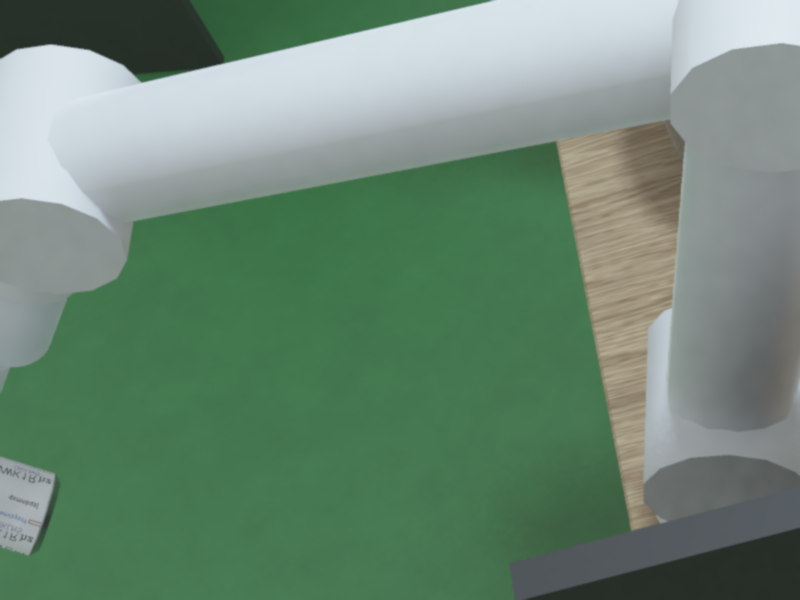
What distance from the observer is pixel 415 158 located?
120.6cm

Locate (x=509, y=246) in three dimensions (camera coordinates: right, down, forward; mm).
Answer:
(117, -57, 2678)

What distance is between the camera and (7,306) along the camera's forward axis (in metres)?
1.399

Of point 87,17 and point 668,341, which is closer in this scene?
point 668,341

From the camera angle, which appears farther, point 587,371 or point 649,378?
point 587,371

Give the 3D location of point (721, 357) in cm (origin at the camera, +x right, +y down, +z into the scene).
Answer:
(16.5, 2.9, 128.4)

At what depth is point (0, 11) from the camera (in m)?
2.916

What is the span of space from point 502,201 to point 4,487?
4.107 feet

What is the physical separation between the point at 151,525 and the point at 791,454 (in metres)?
1.375

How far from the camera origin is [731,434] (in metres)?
1.343

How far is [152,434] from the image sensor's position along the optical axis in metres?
2.696

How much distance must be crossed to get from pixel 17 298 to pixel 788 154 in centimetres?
48.1

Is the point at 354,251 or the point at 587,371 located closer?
the point at 587,371

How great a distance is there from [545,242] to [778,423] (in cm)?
131.8

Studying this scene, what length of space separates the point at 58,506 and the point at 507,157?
61.6 centimetres

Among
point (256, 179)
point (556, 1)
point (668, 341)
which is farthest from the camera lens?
point (668, 341)

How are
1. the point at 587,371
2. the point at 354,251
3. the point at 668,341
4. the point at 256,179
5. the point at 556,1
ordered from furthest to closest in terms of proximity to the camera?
the point at 354,251 → the point at 587,371 → the point at 668,341 → the point at 256,179 → the point at 556,1

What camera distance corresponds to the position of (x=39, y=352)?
1.441 metres

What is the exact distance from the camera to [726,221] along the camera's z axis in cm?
118.3

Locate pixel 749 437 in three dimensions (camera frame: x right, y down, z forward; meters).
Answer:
(0.187, 0.074, 1.344)

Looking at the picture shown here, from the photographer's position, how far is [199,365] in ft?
8.943

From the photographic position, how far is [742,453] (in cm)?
133.8

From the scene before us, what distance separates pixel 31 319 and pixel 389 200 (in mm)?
1374
